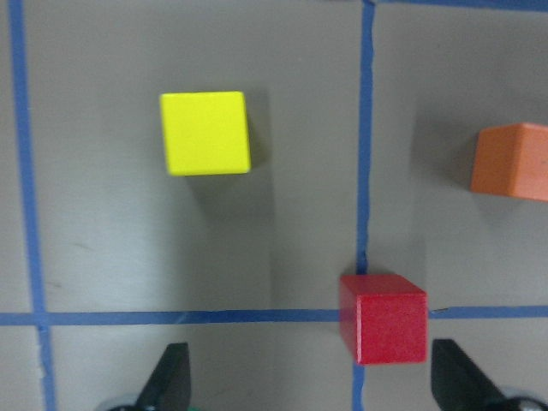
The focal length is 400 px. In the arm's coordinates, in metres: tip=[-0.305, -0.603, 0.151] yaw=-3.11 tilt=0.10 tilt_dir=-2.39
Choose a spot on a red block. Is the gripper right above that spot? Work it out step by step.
Red block: at (383, 307)
Going straight down, the gripper lands at: (281, 274)
Gap right in the image ≈ 0.062 m
Gap up in the image ≈ -0.013 m
Image right, in the arm's axes = (cos(yaw), sin(yaw)) = (cos(-3.11), sin(-3.11)) = (-1.000, -0.032)
Image up, in the arm's axes = (-sin(yaw), cos(yaw)) = (0.032, -1.000)
Move = gap right × image right + gap up × image up = 0.062 × (-1.000, -0.032) + (-0.013) × (0.032, -1.000) = (-0.062, 0.011) m
Target = tip + move = (-0.305, -0.603) + (-0.062, 0.011) = (-0.367, -0.592) m
Length of the move = √((-0.062)² + 0.011²) = 0.063 m
Lined up (within 0.02 m)? 0.063 ≥ 0.02, so no
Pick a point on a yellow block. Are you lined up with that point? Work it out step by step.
Yellow block: at (206, 140)
Going straight down, the gripper lands at: (281, 274)
Gap right in the image ≈ -0.048 m
Gap up in the image ≈ 0.094 m
Image right, in the arm's axes = (cos(yaw), sin(yaw)) = (cos(-3.11), sin(-3.11)) = (-1.000, -0.032)
Image up, in the arm's axes = (-sin(yaw), cos(yaw)) = (0.032, -1.000)
Move = gap right × image right + gap up × image up = -0.048 × (-1.000, -0.032) + 0.094 × (0.032, -1.000) = (0.051, -0.092) m
Target = tip + move = (-0.305, -0.603) + (0.051, -0.092) = (-0.254, -0.695) m
Length of the move = √(0.051² + (-0.092)²) = 0.105 m
Lined up (within 0.02 m)? 0.105 ≥ 0.02, so no
